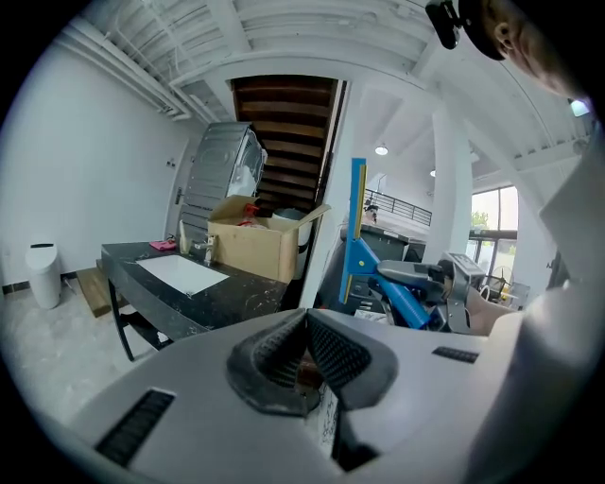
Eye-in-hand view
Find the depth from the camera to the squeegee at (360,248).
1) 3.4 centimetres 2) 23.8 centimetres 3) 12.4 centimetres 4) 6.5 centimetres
2)
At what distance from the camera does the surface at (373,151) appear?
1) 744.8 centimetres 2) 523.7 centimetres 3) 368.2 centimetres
2)
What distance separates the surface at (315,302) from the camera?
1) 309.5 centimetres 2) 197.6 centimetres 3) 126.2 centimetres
3)
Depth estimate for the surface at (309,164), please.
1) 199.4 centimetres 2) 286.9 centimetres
1)
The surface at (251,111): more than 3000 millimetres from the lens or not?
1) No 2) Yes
1)
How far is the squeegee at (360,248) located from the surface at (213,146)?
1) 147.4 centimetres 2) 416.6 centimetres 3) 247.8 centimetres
1)
